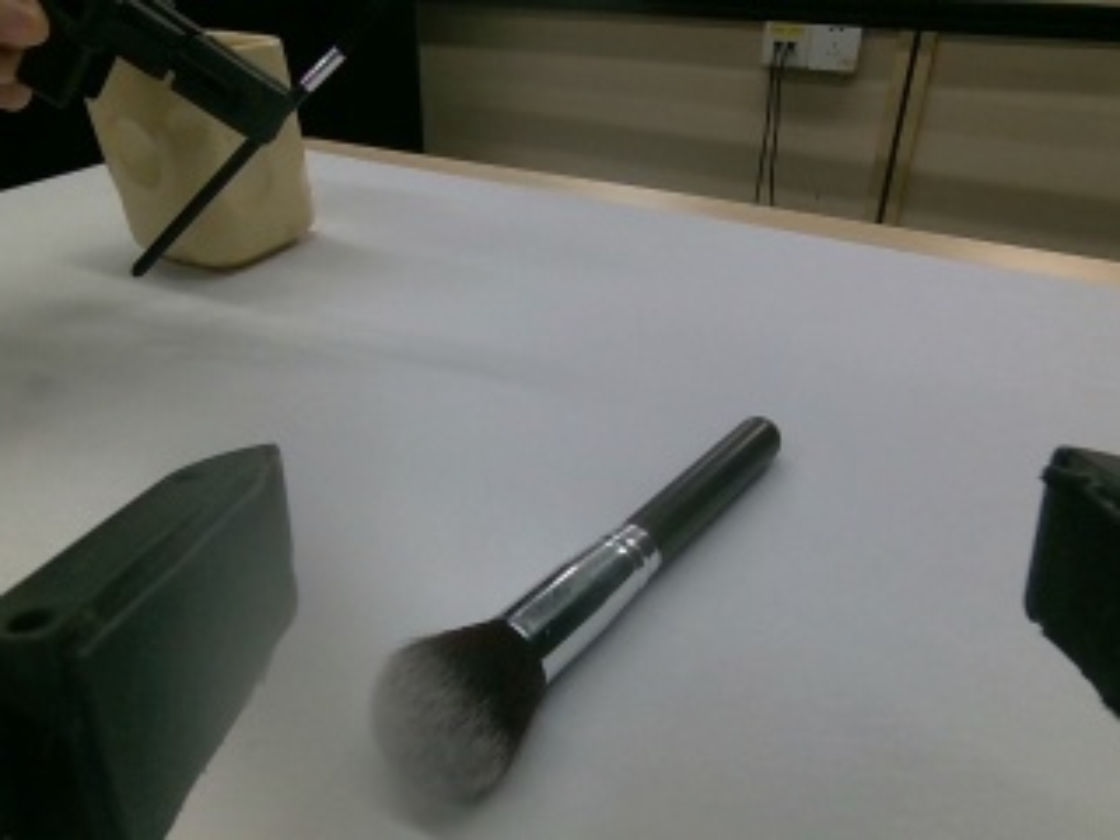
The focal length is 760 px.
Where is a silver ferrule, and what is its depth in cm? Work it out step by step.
Location: (572, 603)
Edge pixels: (562, 572), (611, 622)
Apparent size = √((611 - 562)² + (622 - 572)²) = 70 px
Actual size ≈ 1.9 cm
Distance from the camera = focal length × actual size / apparent size = 760 × 1.9 / 70 = 20.6 cm
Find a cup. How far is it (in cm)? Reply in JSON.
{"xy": [166, 145], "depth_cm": 37.3}
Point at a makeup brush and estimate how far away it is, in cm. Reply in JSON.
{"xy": [463, 680], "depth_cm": 16.6}
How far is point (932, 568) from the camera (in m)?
0.23
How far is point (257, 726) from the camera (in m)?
0.18
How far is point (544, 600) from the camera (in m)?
0.19
